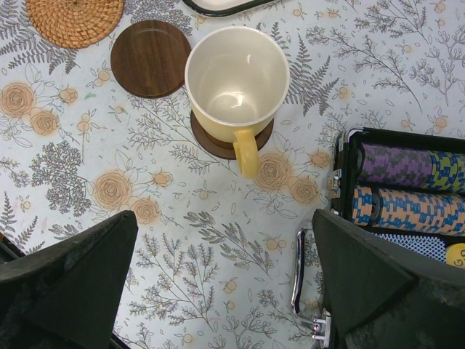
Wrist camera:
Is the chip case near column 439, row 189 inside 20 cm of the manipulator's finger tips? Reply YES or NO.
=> NO.
